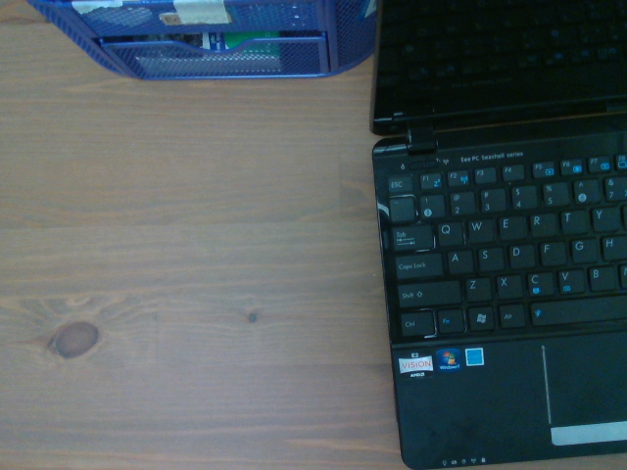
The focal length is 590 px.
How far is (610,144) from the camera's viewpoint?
346 mm

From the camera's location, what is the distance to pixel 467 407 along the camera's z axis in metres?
0.339

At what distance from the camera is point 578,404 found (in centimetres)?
33.6

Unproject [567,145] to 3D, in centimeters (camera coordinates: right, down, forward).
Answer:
(14.6, -4.9, 34.6)

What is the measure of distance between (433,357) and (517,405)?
53mm

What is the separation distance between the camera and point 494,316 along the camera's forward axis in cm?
34.1

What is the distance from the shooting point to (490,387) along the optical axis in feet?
1.112

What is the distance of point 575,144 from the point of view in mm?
346

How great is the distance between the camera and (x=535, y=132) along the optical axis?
1.141 feet

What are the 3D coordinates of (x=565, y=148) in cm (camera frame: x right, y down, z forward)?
(14.5, -4.7, 34.6)

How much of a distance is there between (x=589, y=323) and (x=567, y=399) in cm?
4.4

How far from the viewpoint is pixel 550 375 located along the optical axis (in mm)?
337

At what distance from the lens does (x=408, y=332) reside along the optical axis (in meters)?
0.345

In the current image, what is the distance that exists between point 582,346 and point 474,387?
64 mm

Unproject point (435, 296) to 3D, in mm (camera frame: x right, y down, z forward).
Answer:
(70, 39, 344)

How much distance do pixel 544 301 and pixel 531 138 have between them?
94 mm
